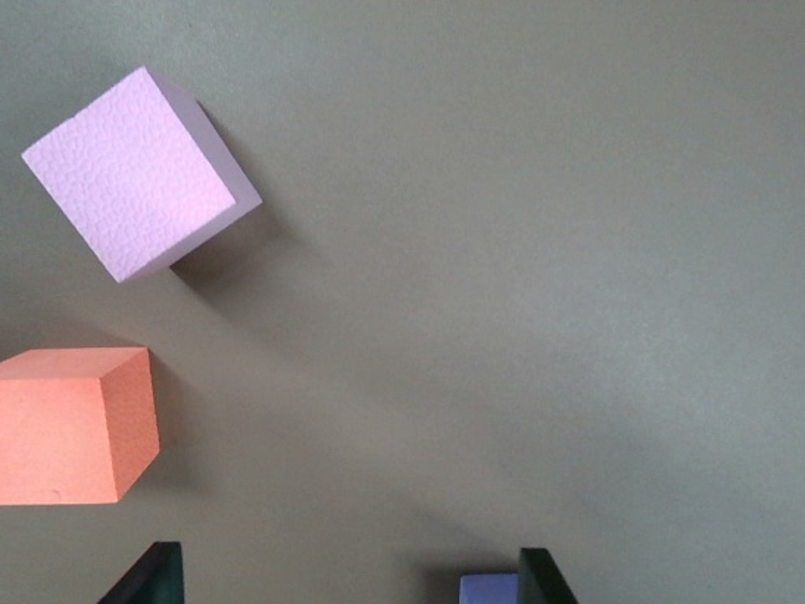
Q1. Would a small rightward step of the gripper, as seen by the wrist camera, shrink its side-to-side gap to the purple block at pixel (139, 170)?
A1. no

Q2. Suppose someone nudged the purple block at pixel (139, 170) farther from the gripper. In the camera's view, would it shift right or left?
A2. left

